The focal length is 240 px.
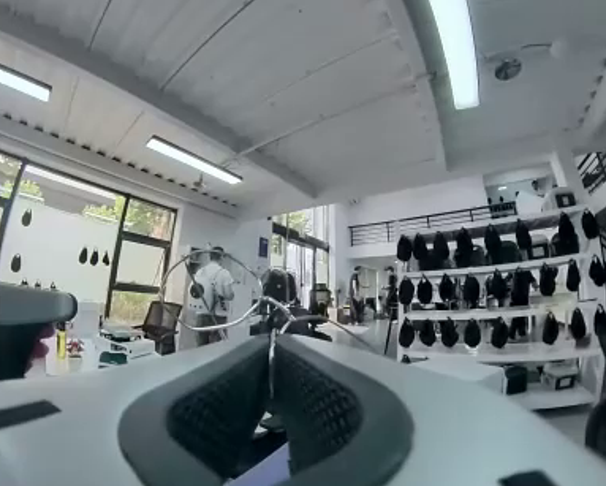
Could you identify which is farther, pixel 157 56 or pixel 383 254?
pixel 383 254

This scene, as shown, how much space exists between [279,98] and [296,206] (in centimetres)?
224.7

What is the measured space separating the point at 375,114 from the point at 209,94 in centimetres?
162.4

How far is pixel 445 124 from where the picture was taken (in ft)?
7.280

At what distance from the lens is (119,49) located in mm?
1208

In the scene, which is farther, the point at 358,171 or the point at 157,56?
the point at 358,171

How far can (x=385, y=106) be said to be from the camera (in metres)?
2.052

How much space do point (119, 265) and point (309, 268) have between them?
15.562 ft

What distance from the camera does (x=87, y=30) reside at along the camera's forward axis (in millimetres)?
952

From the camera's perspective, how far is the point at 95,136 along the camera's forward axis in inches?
88.96

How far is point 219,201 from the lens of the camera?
4.519 m

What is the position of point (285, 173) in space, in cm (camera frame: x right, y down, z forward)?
(-23.3, -96.3, 320.7)

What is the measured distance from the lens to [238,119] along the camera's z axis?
2.220m

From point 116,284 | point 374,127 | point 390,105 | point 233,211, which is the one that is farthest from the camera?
point 233,211

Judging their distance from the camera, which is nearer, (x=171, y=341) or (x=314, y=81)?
(x=314, y=81)

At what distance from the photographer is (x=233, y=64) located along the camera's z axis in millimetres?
1547

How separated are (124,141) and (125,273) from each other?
219.4 centimetres

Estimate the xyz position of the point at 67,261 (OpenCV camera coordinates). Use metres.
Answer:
(-3.494, 0.367, 2.608)

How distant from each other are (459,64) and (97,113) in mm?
3377

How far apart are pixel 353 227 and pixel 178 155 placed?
625.9 centimetres

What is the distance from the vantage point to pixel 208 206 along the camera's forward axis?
428.5 centimetres

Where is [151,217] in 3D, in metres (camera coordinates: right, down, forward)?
(-2.751, -0.428, 3.816)

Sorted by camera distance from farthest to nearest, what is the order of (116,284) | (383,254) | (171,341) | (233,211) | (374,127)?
1. (383,254)
2. (233,211)
3. (116,284)
4. (171,341)
5. (374,127)
